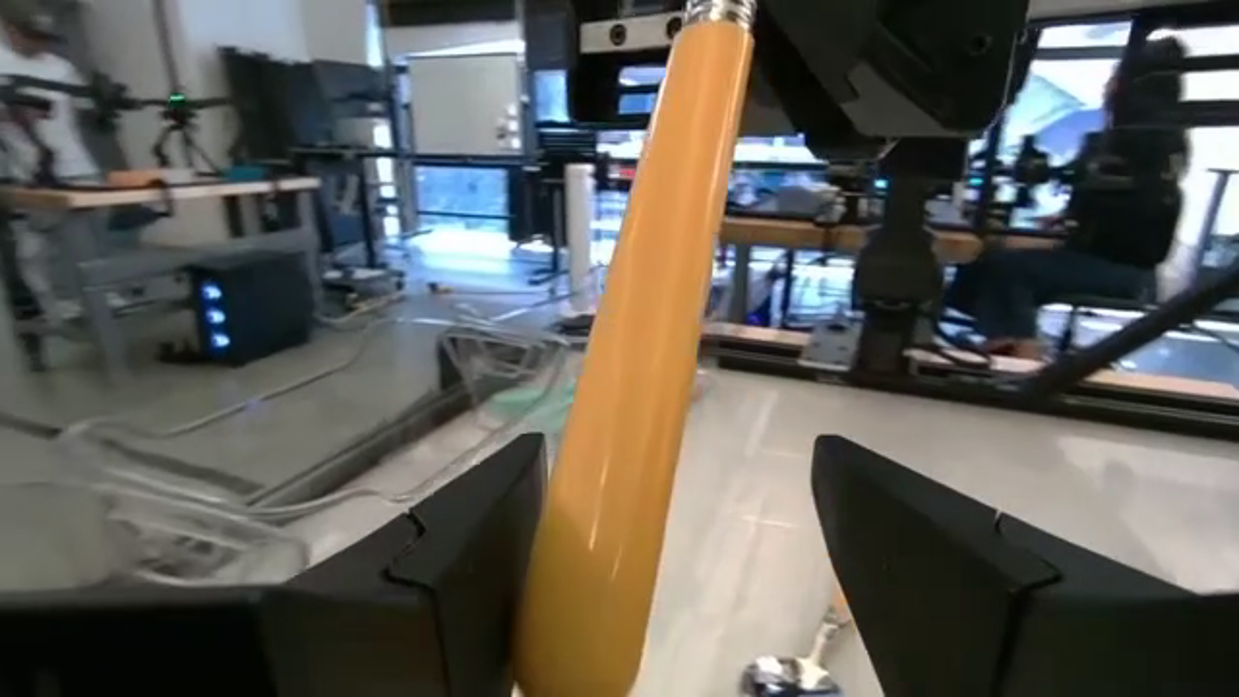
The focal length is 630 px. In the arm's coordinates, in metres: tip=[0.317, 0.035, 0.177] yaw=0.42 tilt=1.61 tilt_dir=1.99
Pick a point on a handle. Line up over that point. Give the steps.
Handle: pixel (630, 368)
Spot straight below the gripper: (684, 463)
Gap right in the picture ≈ -0.010 m
Gap up in the picture ≈ -0.017 m, after correcting for the viewing angle (in raw pixels, the point is above the landing spot)
Picture right, in the arm's axes = (cos(yaw), sin(yaw)) = (cos(0.42), sin(0.42)) = (0.913, 0.408)
Picture up, in the arm's axes = (-sin(yaw), cos(yaw)) = (-0.408, 0.913)
Move = gap right * picture right + gap up * picture up = -0.010 * (0.913, 0.408) + (-0.017) * (-0.408, 0.913) = (-0.002, -0.020) m
Target = tip + move = (0.317, 0.035) + (-0.002, -0.020) = (0.315, 0.015) m
Distance to move = sqrt((-0.002)^2 + (-0.020)^2) = 0.02010 m
Lined up before the move (within 0.02 m)? 0.02010 >= 0.02, so no
